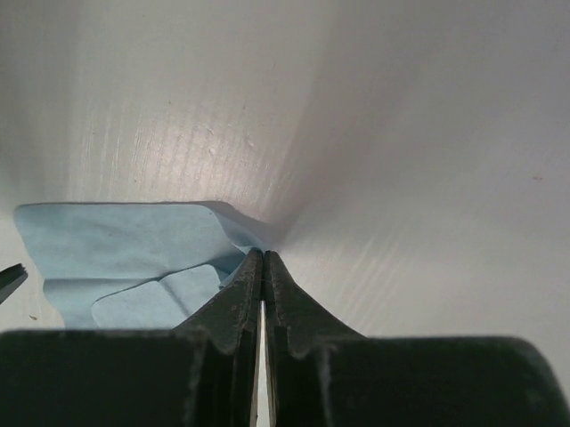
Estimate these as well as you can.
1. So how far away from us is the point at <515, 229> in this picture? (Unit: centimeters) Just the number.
14.2
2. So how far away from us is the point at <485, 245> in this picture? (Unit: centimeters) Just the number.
14.6
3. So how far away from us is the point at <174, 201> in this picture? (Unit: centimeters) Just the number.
14.8
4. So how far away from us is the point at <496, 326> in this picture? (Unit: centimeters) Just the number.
16.7
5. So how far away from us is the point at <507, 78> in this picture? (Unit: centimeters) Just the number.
11.5
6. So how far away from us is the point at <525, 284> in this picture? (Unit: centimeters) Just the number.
15.4
